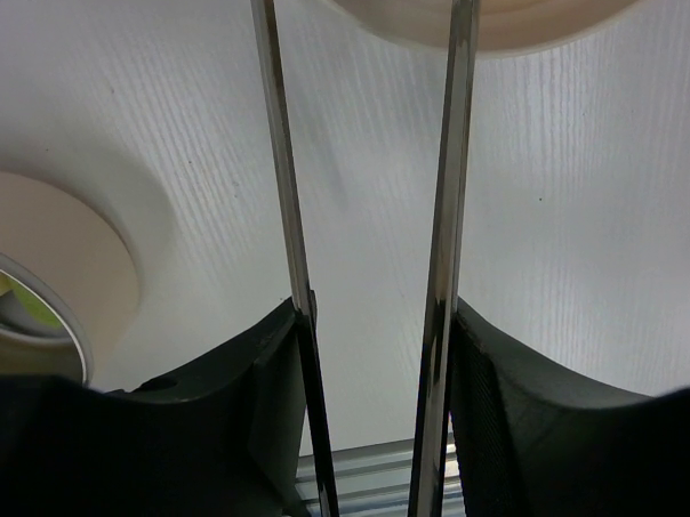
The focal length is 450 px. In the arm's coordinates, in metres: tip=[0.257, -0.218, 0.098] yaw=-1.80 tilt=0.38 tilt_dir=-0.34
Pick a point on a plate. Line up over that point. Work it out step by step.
Plate: pixel (402, 3)
Where the gripper would land: (368, 200)
Offset right in the picture ≈ 0.014 m
Offset up in the picture ≈ 0.089 m
Picture right, in the arm's axes = (cos(yaw), sin(yaw)) = (cos(-1.80), sin(-1.80)) = (-0.227, -0.974)
Picture up, in the arm's axes = (-sin(yaw), cos(yaw)) = (0.974, -0.227)
Move = offset right × picture right + offset up × picture up = 0.014 × (-0.227, -0.974) + 0.089 × (0.974, -0.227) = (0.084, -0.034) m
Target = tip + move = (0.257, -0.218) + (0.084, -0.034) = (0.341, -0.252) m
Length of the move = √(0.084² + (-0.034)²) = 0.091 m
Already lined up (within 0.02 m)? 0.091 ≥ 0.02, so no
